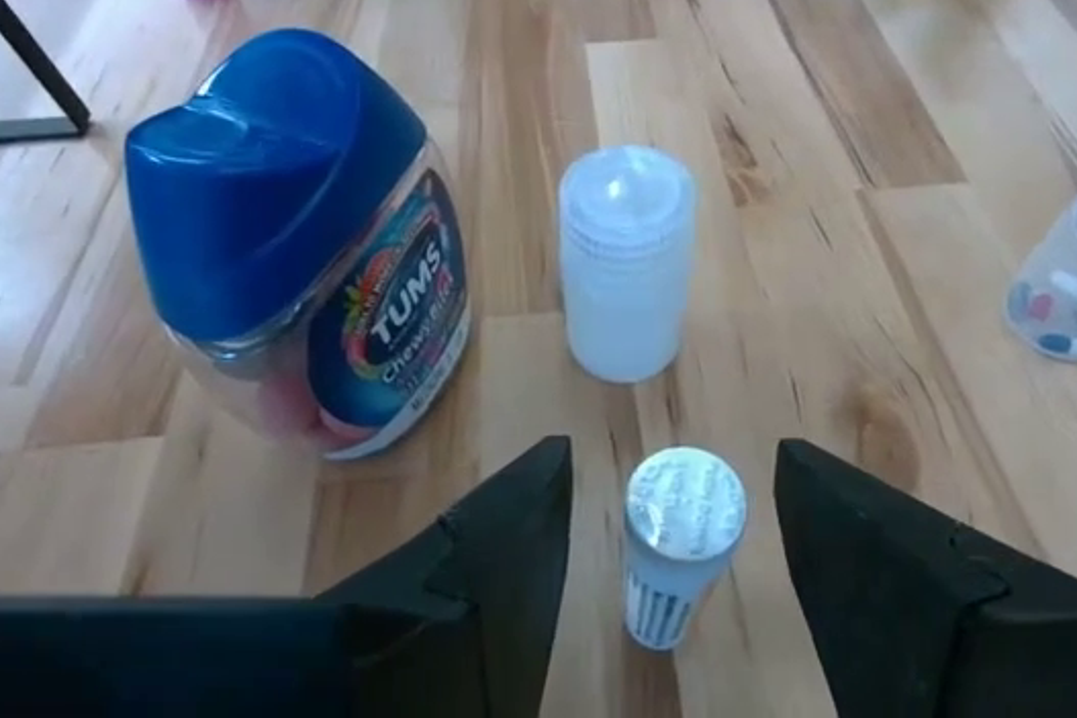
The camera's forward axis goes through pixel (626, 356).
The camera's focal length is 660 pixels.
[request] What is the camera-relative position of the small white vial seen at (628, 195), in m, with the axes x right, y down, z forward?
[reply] [0.001, -0.036, 0.150]
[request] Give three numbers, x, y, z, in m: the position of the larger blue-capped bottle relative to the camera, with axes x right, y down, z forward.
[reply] [-0.059, -0.021, 0.119]
